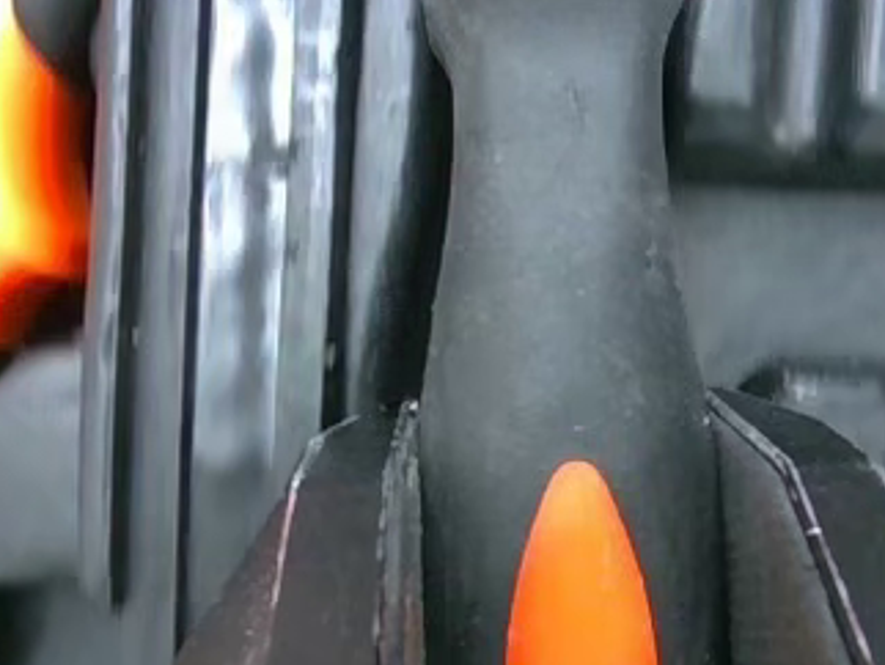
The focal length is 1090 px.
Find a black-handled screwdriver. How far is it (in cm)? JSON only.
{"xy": [573, 534], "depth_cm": 7.6}
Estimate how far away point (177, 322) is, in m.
0.092
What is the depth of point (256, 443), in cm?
9.3
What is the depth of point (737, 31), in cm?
9.6
